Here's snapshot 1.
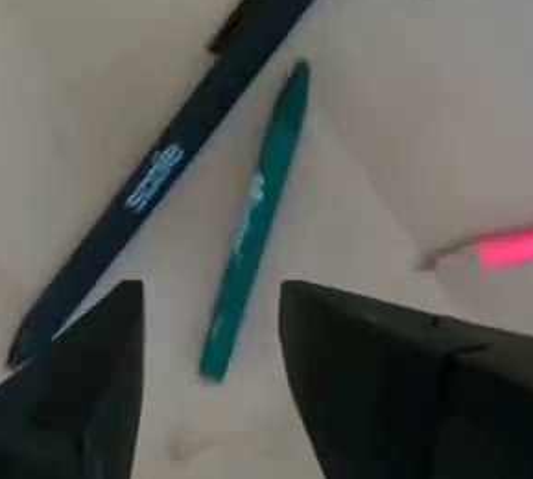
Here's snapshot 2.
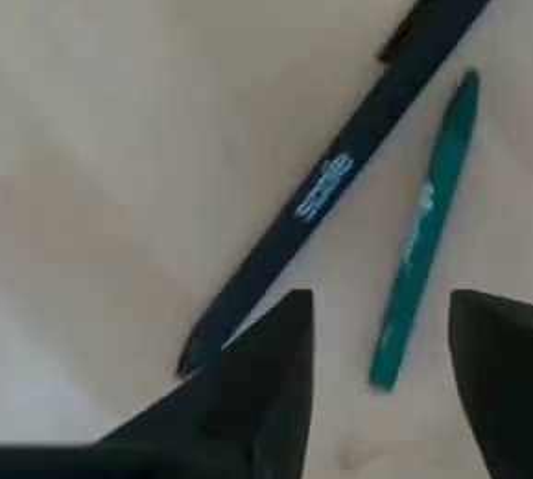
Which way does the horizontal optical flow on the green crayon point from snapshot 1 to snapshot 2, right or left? Right
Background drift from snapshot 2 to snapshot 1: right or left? Left
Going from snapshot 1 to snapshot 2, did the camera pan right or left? Left
